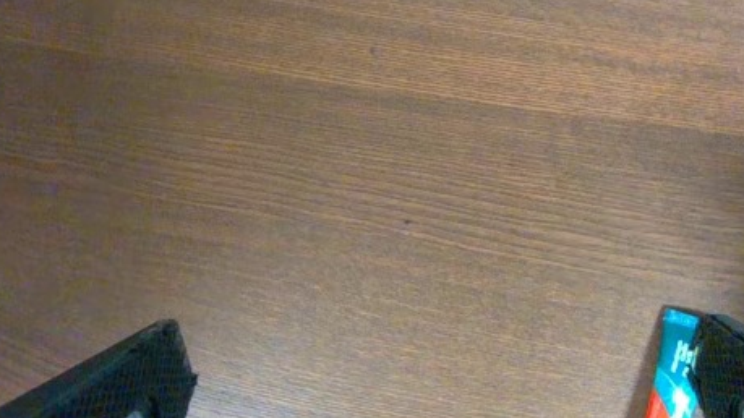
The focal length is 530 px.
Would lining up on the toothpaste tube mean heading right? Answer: yep
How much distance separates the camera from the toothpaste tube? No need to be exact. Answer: The image puts the toothpaste tube at a depth of 0.32 m.
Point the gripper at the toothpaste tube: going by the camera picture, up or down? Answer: In the camera picture, the jaws need to travel toward the toothpaste tube by going down.
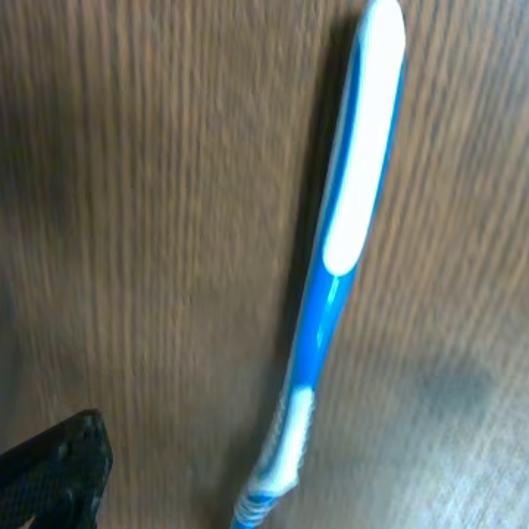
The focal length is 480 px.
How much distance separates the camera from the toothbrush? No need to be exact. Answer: The image puts the toothbrush at a depth of 0.08 m.
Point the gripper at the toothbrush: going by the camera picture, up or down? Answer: In the camera picture, the jaws need to travel toward the toothbrush by going up.
